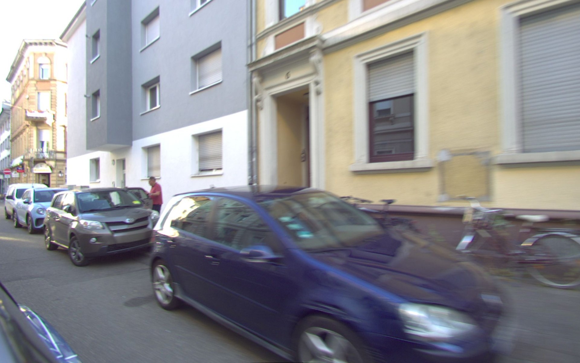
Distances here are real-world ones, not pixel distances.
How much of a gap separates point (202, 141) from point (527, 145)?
8.72 m

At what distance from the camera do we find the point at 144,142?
12.7 meters

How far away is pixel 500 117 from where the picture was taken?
4568mm

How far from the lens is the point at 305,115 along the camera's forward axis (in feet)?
29.1

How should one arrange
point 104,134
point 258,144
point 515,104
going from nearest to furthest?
point 515,104, point 258,144, point 104,134

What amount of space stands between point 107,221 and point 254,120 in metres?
4.15

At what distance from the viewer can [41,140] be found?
1252 inches

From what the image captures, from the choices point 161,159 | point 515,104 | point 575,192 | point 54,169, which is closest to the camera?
point 575,192

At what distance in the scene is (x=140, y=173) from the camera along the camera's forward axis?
12.9 m

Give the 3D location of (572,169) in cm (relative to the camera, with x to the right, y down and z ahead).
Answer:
(386, -15, 405)

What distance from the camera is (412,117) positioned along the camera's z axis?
10.6 metres

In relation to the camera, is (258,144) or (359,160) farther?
(258,144)

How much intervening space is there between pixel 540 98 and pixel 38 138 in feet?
132

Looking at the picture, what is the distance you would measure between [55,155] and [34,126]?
137 inches

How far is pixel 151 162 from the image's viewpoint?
12916 millimetres

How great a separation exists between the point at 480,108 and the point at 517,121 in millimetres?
537

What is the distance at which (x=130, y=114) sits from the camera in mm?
13511

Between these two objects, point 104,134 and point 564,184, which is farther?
point 104,134

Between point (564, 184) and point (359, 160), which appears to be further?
point (359, 160)

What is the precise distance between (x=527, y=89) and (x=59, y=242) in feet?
31.8

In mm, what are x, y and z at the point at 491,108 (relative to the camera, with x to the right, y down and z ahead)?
(3173, -1081, 4643)

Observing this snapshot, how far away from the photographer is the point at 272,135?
25.6 ft

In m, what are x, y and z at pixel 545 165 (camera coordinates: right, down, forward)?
(3.66, -0.20, 4.24)
